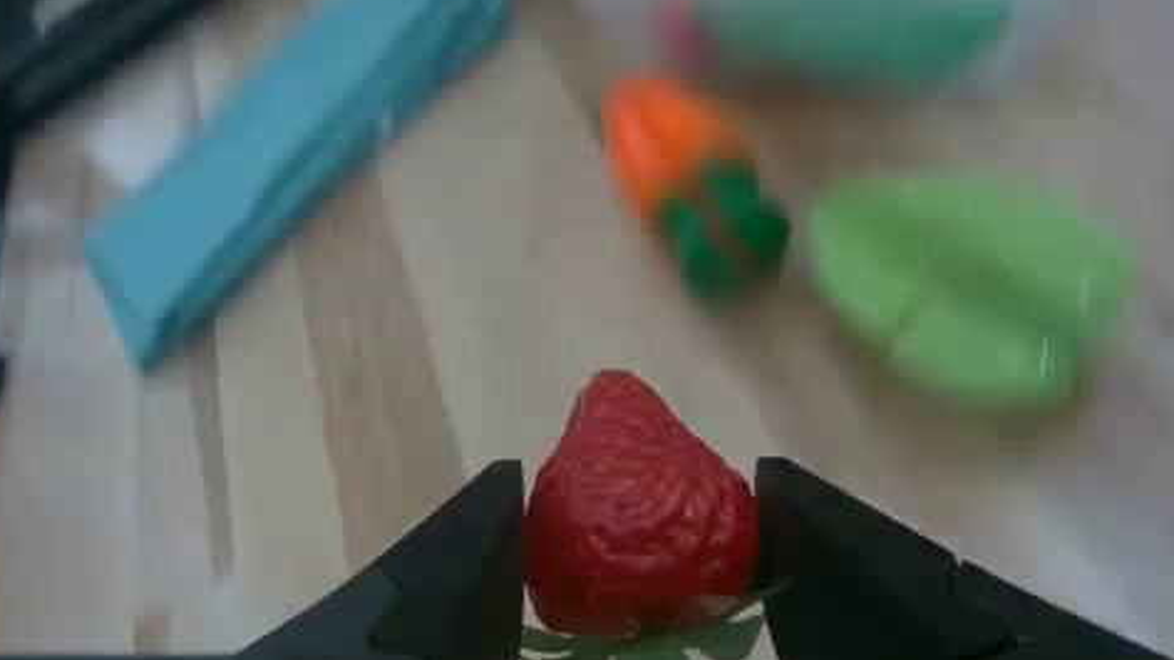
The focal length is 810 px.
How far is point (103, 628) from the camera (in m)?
0.283
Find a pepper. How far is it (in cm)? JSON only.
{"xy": [673, 147], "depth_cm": 23.5}
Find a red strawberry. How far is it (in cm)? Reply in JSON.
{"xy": [641, 507], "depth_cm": 9.4}
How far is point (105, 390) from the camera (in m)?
0.349
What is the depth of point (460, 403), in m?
0.267
